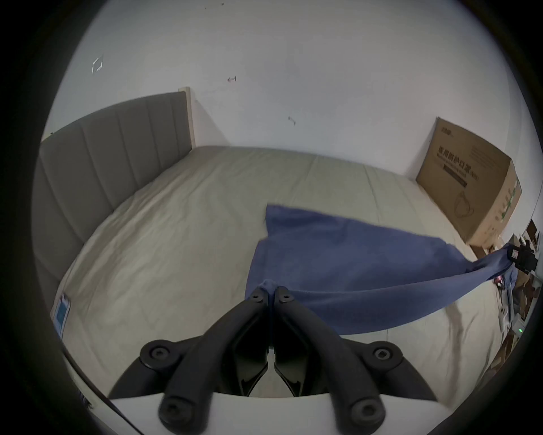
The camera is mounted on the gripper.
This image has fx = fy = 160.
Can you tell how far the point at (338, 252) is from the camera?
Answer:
The point at (338, 252) sits about 320 millimeters away.
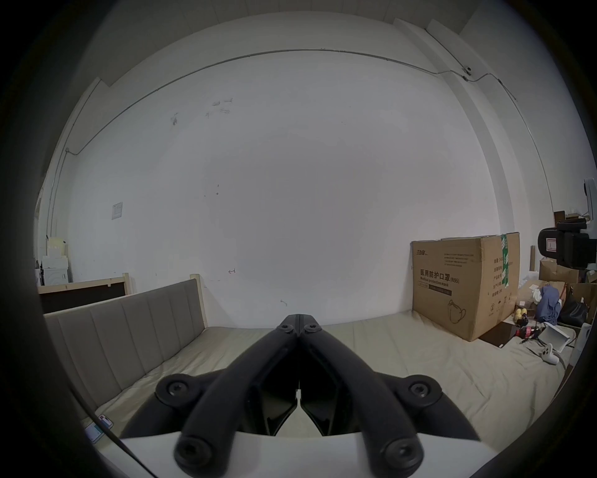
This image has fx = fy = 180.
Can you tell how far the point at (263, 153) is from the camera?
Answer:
The point at (263, 153) sits about 1144 millimeters away.
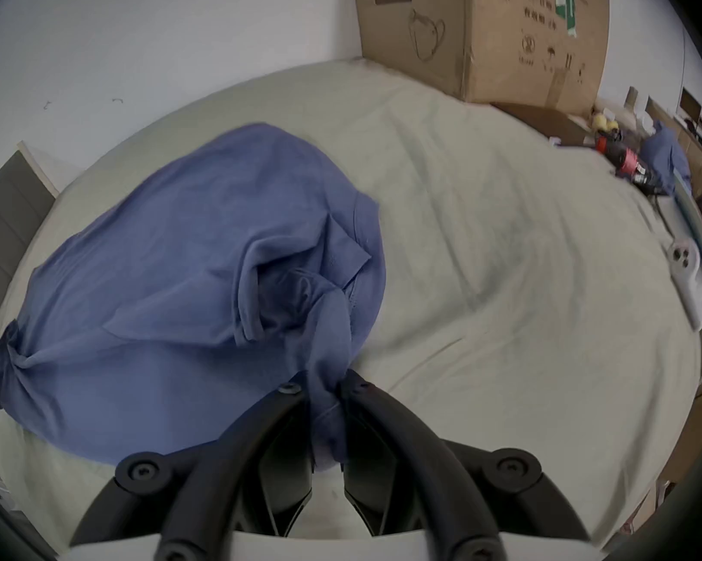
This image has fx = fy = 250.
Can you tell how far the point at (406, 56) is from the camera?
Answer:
The point at (406, 56) sits about 424 millimeters away.
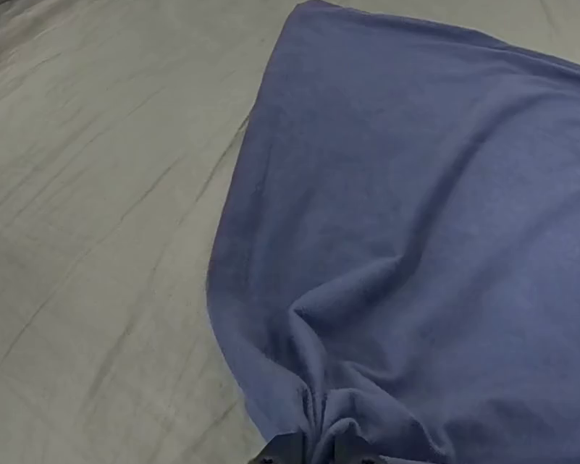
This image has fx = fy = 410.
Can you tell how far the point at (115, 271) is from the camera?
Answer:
The point at (115, 271) sits about 196 millimeters away.
